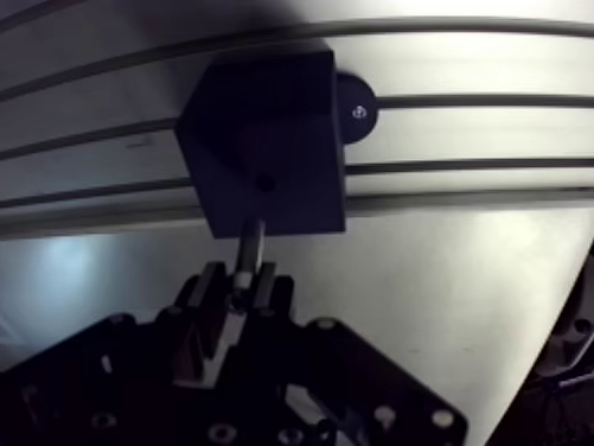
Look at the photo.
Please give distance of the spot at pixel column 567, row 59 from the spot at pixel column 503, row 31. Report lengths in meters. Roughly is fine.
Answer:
0.05 m.
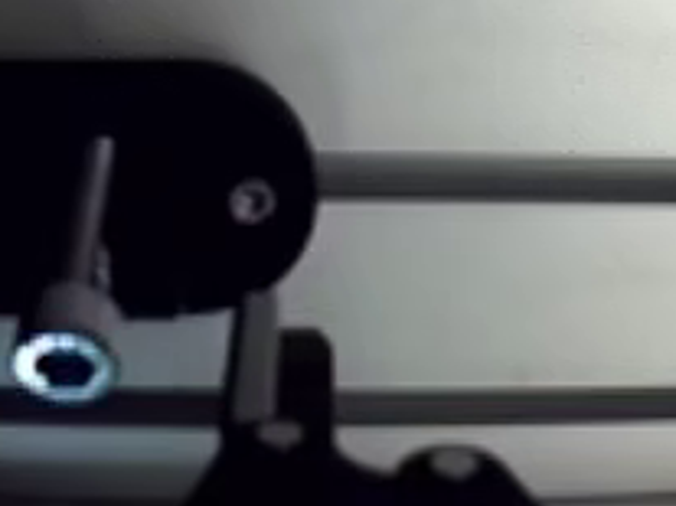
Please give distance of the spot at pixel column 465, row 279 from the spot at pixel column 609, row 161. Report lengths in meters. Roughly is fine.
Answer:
0.03 m.
